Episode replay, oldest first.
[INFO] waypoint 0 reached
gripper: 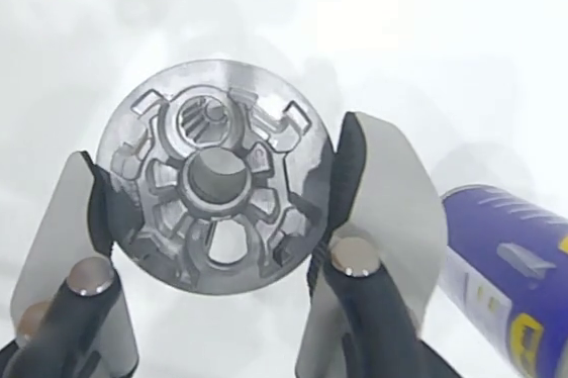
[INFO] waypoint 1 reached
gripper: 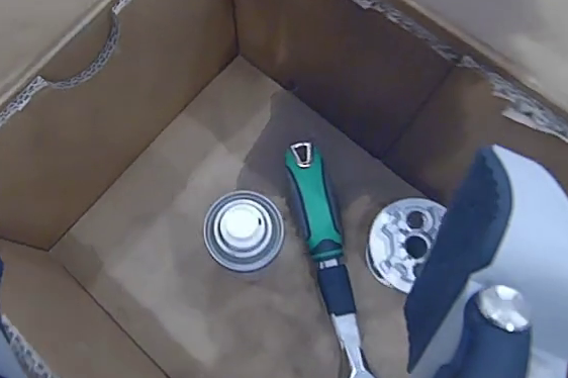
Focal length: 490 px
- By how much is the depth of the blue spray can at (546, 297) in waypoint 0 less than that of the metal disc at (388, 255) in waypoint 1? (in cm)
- 17.6 cm
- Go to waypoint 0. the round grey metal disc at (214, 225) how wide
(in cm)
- 5.3 cm
